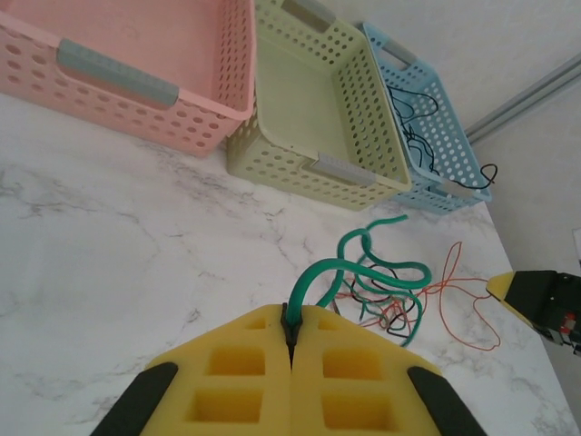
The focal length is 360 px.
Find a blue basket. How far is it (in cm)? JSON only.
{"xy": [434, 193], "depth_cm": 51.5}
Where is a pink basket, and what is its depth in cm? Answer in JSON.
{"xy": [150, 43], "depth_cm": 38.4}
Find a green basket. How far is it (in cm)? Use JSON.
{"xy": [320, 140], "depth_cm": 49.2}
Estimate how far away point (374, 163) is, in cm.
47.1
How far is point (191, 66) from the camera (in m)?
0.405
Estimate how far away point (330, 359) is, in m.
0.071
